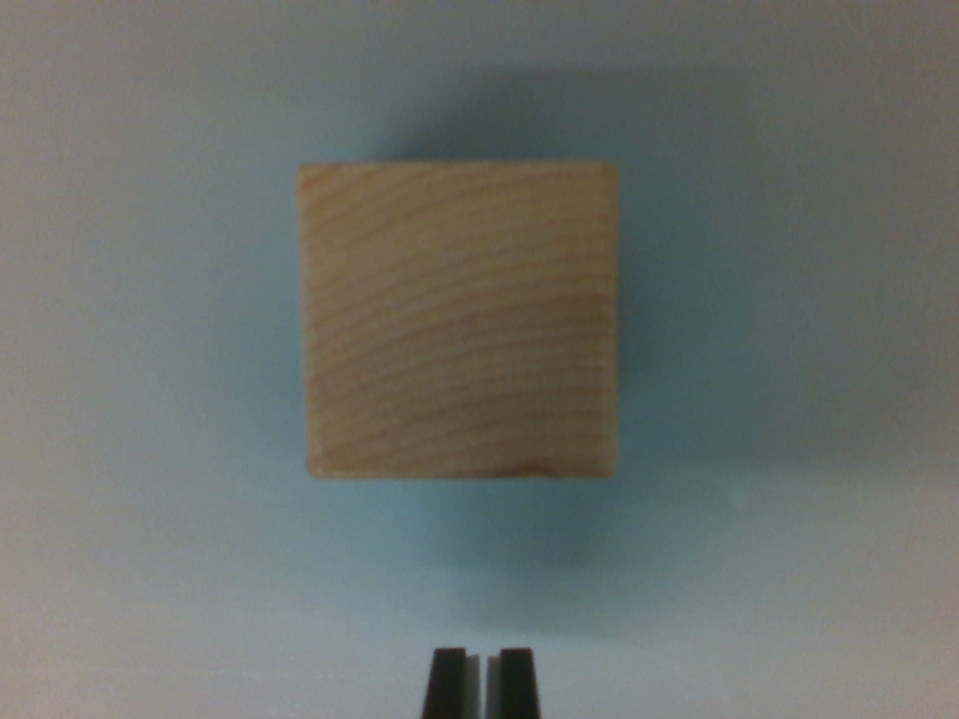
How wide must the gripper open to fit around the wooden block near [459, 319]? 4.3 centimeters
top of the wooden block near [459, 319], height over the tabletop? 4.2 centimeters
